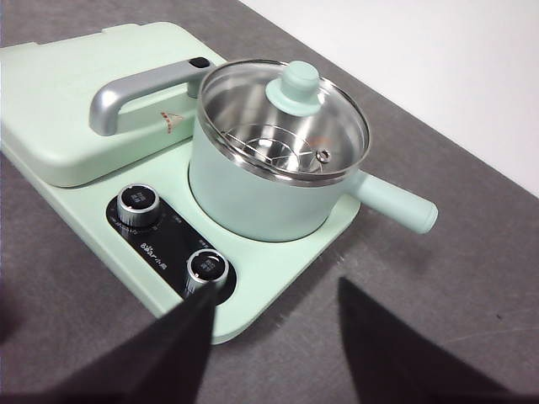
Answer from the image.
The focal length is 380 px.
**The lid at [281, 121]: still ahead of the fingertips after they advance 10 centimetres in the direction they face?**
Yes

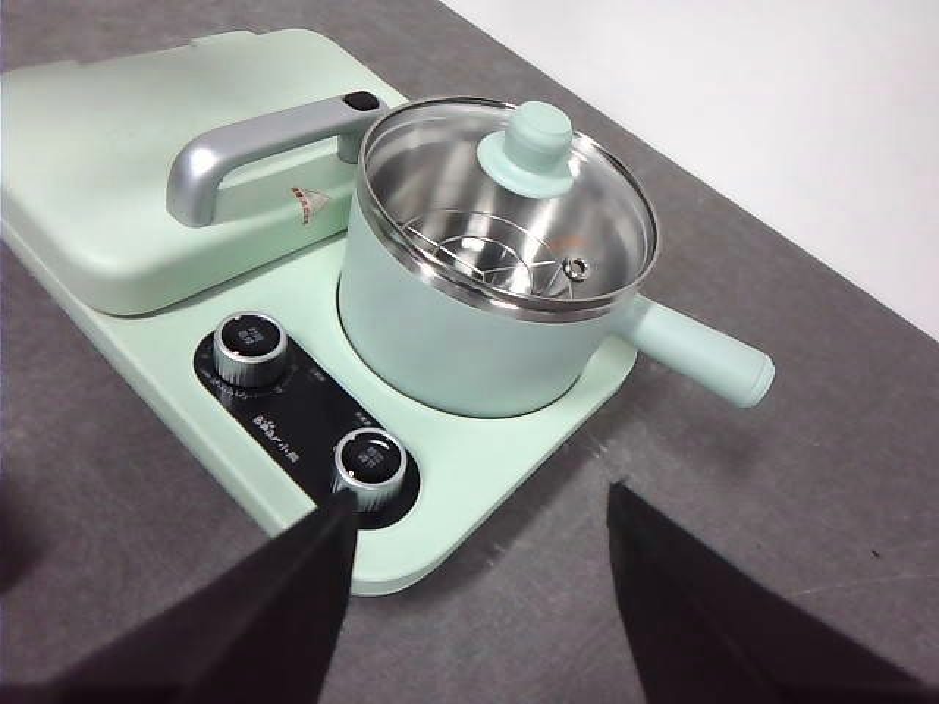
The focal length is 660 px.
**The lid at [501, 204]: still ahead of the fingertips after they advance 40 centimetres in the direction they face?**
No

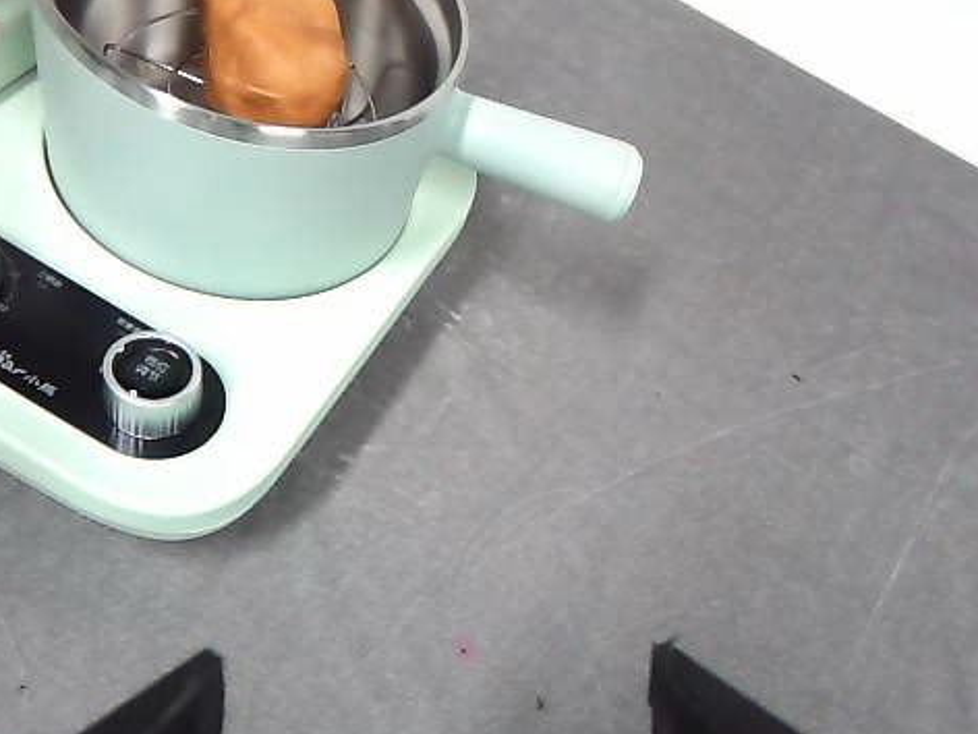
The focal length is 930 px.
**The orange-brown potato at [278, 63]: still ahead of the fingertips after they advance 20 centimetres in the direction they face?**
Yes

